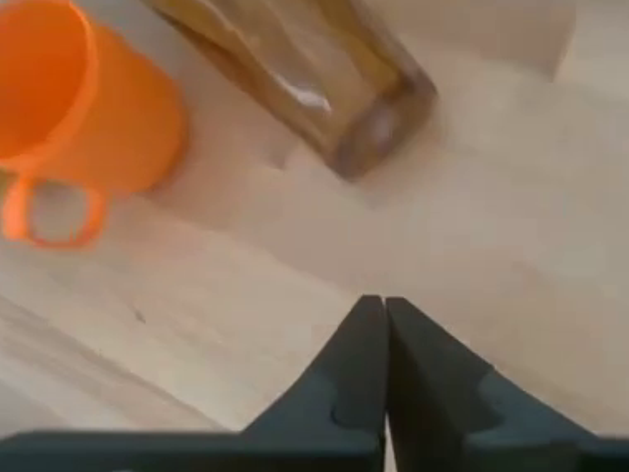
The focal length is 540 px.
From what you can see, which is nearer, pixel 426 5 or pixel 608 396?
pixel 608 396

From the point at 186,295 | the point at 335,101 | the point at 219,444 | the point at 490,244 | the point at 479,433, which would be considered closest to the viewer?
the point at 219,444

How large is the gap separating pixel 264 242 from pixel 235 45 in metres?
0.105

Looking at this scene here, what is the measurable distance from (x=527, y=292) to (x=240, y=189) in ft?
0.531

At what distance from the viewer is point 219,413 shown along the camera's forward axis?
11.54 inches

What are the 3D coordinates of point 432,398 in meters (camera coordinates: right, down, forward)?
(0.015, 0.021, 0.070)

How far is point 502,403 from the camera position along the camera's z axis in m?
0.063

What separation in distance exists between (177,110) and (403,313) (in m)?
0.251

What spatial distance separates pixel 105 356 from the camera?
31.8cm

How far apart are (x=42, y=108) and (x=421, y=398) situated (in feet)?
0.986

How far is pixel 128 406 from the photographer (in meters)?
0.309

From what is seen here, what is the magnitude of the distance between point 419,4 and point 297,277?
0.164m

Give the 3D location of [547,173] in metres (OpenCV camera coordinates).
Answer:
(0.115, -0.031, 0.260)

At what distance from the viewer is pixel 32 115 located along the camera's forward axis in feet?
0.989

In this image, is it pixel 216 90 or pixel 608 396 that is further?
pixel 216 90

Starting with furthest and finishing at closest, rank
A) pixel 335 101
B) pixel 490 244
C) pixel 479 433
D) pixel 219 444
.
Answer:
1. pixel 490 244
2. pixel 335 101
3. pixel 479 433
4. pixel 219 444

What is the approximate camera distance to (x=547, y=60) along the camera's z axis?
0.266 metres

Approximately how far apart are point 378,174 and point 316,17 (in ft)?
0.285

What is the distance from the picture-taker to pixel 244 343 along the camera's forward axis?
294mm

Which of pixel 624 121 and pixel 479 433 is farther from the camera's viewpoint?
pixel 624 121

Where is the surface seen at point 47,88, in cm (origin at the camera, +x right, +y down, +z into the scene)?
(-14.9, -8.2, 30.2)

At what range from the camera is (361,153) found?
25.9cm

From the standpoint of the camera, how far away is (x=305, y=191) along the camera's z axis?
29.5 cm
